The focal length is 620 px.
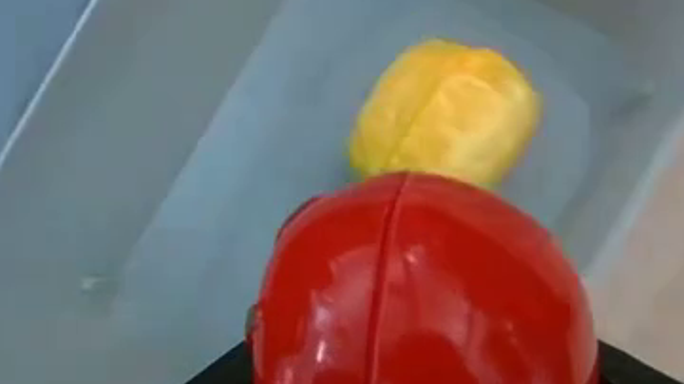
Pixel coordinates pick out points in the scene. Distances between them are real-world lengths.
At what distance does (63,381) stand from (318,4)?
0.503 ft

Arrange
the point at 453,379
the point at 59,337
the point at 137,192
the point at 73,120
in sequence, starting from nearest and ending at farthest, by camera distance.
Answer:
the point at 453,379
the point at 73,120
the point at 59,337
the point at 137,192

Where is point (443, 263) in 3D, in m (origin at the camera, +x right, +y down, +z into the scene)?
(0.011, 0.008, 0.068)

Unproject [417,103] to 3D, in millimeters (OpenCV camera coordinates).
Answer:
(22, -25, 179)

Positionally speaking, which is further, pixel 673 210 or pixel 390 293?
pixel 673 210

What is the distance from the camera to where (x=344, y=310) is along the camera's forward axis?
6.7 cm

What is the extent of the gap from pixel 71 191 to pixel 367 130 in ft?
0.29

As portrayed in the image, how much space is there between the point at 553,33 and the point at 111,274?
17.6cm

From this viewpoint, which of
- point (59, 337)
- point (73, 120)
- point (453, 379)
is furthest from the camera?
point (59, 337)

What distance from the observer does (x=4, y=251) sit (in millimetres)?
166

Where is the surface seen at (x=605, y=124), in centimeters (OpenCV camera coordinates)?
(9.0, -2.3, 20.9)

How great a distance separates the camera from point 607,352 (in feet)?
0.28

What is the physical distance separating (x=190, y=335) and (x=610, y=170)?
158mm

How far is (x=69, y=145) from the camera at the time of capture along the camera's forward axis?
0.565 ft

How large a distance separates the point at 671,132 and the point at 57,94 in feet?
0.64

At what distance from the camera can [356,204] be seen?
0.249 feet

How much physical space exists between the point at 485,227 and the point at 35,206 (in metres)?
0.14

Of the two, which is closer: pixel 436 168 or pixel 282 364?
pixel 282 364

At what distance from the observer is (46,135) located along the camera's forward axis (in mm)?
163

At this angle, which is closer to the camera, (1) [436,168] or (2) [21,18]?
(1) [436,168]

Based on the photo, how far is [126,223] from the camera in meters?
0.22

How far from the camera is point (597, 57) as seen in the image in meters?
0.21

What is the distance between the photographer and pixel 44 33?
227 millimetres
